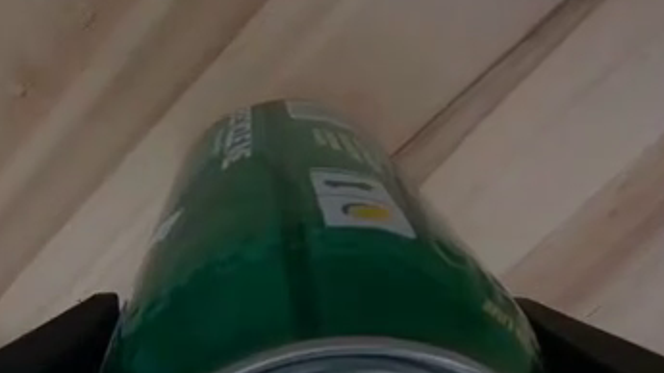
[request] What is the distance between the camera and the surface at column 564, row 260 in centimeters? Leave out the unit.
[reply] 20.7
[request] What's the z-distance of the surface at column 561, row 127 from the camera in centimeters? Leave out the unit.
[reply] 19.3
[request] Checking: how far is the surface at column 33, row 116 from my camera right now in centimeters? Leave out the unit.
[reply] 16.8
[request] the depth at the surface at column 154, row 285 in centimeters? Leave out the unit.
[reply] 8.7
